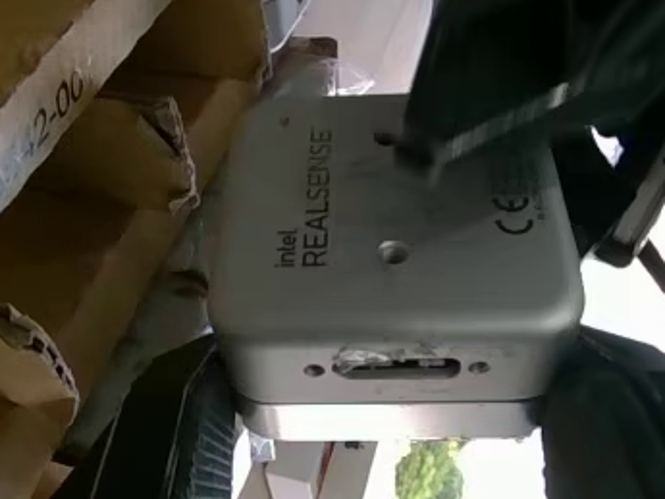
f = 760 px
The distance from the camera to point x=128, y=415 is 7.8 centimeters.
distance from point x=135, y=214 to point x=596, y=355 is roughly 10.5 centimeters
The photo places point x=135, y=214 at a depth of 16.0 centimeters.
